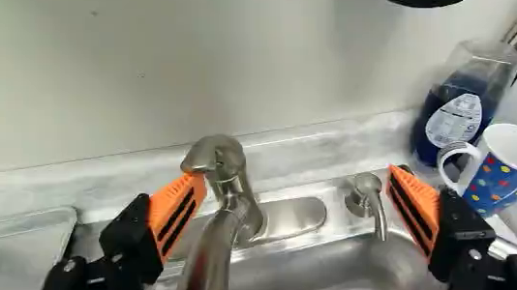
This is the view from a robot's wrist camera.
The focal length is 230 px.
Would a gripper starting at the left edge of the image have less or more risk of hitting the cup than one at the right edge?
(A) less (B) more
Answer:
A
Does the cup come before or after the image centre in a right-to-left scan?
(A) after (B) before
Answer:
B
